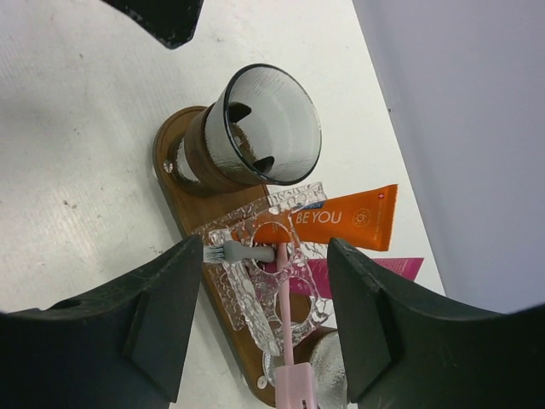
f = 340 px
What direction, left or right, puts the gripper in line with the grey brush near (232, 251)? left
